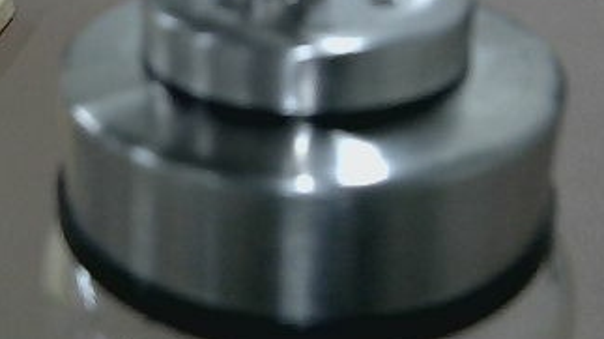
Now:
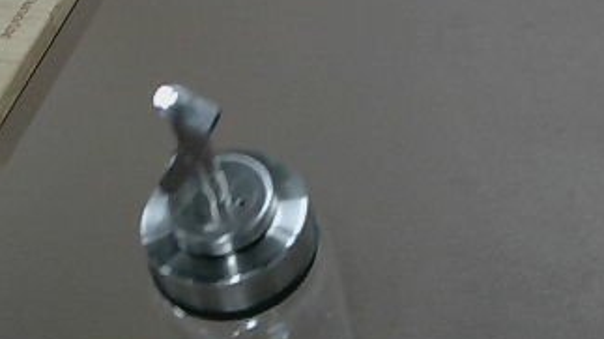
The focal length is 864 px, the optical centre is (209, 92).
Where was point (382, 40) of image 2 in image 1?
hidden
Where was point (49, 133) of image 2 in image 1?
out of view
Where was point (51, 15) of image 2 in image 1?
out of view
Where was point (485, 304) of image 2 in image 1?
out of view
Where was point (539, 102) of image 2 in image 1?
out of view
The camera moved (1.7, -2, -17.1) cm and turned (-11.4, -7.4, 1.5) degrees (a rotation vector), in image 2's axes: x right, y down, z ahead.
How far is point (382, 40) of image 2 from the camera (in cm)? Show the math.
Match in image 1: hidden, so can't triangulate
Depth by eye ≈ 53.8 cm
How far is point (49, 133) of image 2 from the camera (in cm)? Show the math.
Match in image 1: out of view, so can't triangulate
Depth by eye ≈ 54.1 cm
